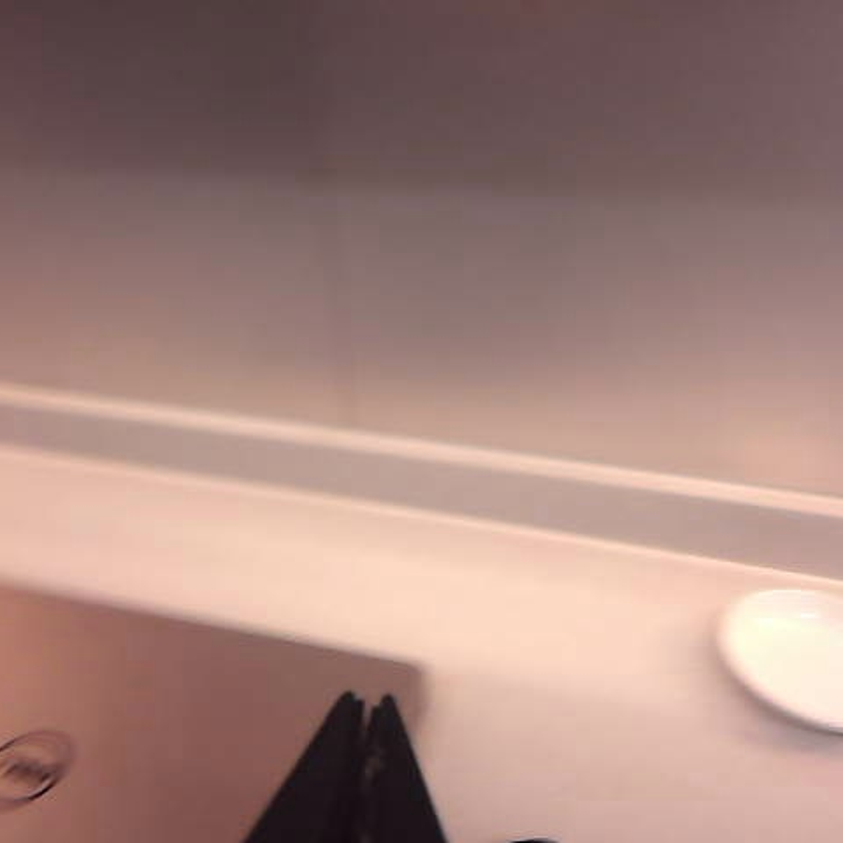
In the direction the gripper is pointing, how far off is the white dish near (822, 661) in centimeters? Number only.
25.1
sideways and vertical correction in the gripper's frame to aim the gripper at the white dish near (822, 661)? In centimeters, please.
right 21.3 / down 26.5
